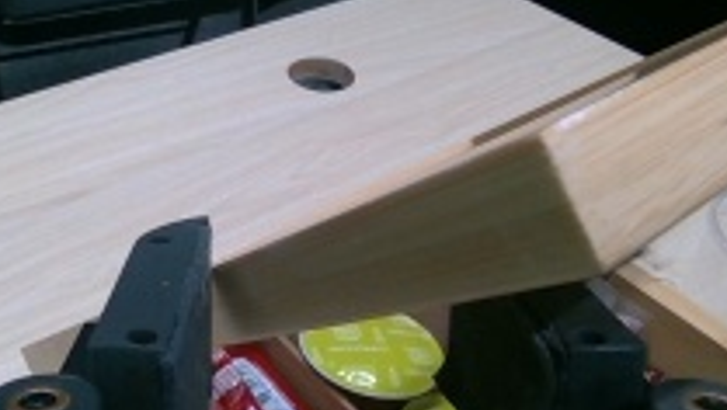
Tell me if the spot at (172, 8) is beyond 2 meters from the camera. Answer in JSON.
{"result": false}

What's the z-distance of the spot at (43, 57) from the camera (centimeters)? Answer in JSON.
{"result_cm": 163.2}

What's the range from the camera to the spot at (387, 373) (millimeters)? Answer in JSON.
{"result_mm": 262}

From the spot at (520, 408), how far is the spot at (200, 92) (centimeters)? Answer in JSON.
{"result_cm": 47.2}

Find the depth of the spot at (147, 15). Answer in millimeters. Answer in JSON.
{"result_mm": 1140}

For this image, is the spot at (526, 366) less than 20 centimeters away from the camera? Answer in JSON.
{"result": true}

